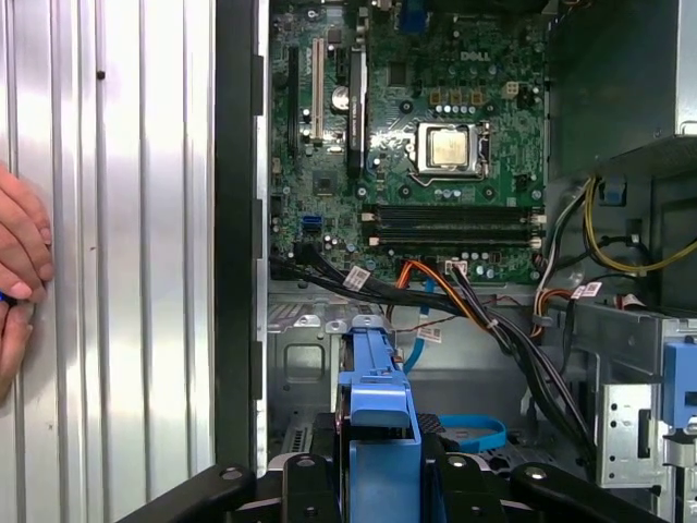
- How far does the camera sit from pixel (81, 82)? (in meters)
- It's 0.397 m away.
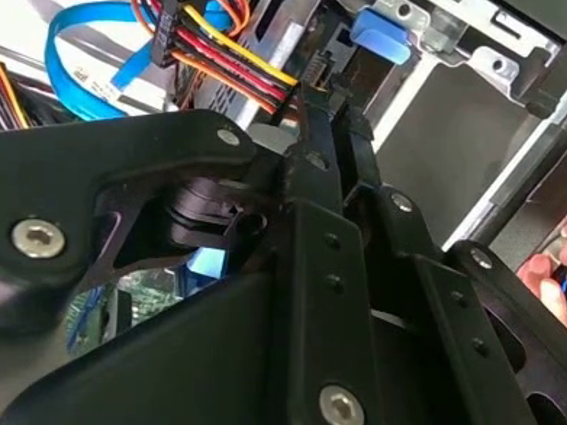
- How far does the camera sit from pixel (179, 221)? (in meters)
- It's 0.116 m away.
